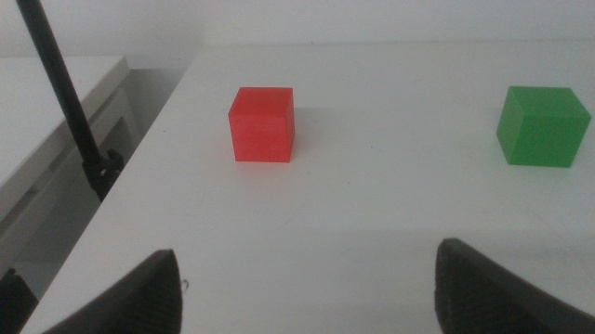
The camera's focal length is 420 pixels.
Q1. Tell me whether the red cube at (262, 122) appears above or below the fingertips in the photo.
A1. above

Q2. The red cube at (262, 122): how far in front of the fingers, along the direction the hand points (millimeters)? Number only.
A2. 244

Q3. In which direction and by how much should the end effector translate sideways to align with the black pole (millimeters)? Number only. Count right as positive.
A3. -238

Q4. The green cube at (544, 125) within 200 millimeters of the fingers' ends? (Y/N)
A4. N

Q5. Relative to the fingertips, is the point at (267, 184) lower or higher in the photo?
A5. higher

